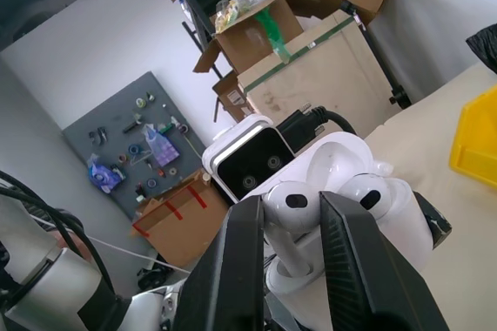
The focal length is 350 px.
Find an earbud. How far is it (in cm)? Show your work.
Position in the image: (368, 189)
Opposite edges: (351, 179), (390, 206)
Span in pixels = √((390 − 351)² + (206 − 179)²) = 47 px
Real span ≈ 1.5 cm
Depth = focal length × real span / span in pixels = 350 × 1.5 / 47 = 11.2 cm
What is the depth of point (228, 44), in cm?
93.4
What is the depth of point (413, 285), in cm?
6.3
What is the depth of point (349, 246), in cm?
7.0
